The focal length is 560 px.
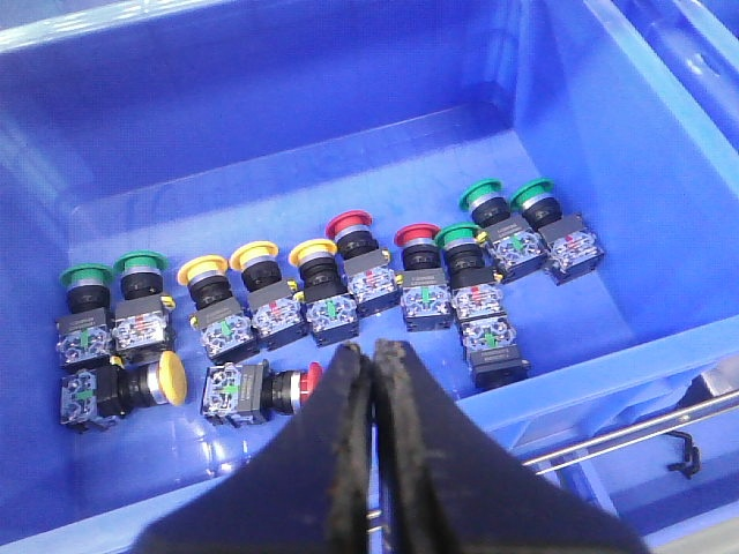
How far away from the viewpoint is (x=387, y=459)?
0.311ft

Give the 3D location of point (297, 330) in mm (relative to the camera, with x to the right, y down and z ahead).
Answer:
(-53, 58, 410)

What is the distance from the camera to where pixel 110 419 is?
0.381 m

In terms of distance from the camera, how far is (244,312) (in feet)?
1.344

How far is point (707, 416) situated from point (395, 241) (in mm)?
238

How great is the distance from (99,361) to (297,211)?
18.8cm

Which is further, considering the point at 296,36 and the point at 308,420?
the point at 296,36

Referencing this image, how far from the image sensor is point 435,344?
412 mm

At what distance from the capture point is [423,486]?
0.066 metres

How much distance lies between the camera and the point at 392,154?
0.507 metres

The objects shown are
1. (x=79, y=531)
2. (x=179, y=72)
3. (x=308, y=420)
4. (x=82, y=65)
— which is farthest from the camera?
(x=179, y=72)

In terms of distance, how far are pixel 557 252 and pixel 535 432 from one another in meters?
0.144

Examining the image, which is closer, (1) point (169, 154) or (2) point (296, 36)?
(2) point (296, 36)

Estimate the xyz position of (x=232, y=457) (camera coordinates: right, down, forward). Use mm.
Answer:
(-92, 137, 378)

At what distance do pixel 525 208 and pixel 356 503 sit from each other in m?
0.389

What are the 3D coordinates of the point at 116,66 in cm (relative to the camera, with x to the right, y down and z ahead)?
(-17.5, -12.8, 39.4)

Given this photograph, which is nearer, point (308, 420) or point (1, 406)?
point (308, 420)

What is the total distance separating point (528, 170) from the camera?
1.596ft

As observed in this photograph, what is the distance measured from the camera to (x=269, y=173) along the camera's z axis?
1.648ft

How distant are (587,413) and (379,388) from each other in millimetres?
256

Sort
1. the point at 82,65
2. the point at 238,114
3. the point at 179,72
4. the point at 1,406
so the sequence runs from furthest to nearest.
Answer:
the point at 238,114 > the point at 179,72 > the point at 82,65 > the point at 1,406

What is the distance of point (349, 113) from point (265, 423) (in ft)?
0.874

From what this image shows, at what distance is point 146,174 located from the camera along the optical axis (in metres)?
0.486
